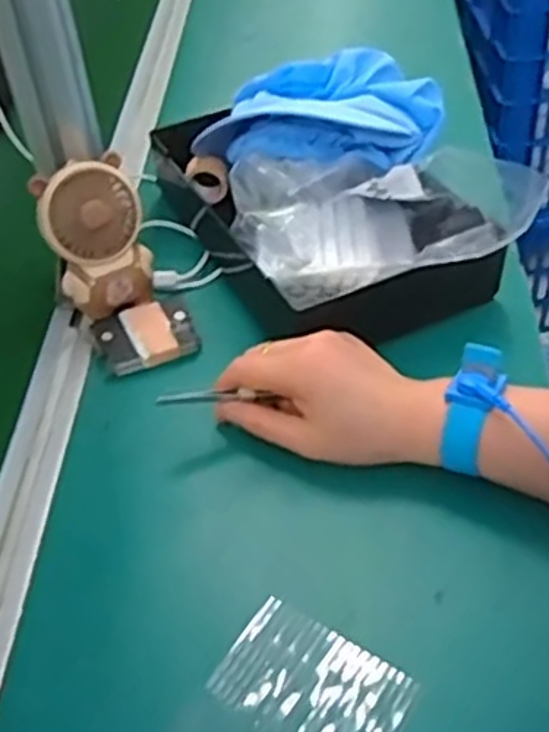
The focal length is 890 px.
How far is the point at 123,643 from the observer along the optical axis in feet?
1.512

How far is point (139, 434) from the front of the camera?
557 millimetres

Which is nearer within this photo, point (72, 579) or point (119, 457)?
point (72, 579)

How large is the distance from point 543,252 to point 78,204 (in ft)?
2.811

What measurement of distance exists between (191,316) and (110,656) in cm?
24.4

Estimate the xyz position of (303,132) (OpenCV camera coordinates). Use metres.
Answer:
(0.021, -0.167, 0.632)

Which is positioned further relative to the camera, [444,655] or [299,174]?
[299,174]

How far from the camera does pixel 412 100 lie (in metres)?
0.647

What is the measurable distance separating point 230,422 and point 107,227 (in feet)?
0.531

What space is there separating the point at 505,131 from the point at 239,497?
2.563 ft

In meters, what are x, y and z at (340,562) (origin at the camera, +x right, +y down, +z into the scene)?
(0.035, 0.106, 0.487)

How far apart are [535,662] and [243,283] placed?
311 millimetres

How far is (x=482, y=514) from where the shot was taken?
49.5 cm

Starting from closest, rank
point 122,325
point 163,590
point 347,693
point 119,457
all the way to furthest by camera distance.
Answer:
point 347,693 → point 163,590 → point 119,457 → point 122,325

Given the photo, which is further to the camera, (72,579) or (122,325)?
(122,325)

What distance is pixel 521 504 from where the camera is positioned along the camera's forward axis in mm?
495

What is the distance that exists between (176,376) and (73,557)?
14.2 cm

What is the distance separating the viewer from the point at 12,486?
0.532 metres

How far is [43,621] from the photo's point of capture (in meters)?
0.471

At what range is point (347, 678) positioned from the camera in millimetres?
442

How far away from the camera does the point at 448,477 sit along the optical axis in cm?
50.9

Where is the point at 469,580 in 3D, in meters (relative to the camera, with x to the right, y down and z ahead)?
(0.101, 0.112, 0.473)

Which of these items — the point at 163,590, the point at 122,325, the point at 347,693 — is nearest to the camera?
the point at 347,693
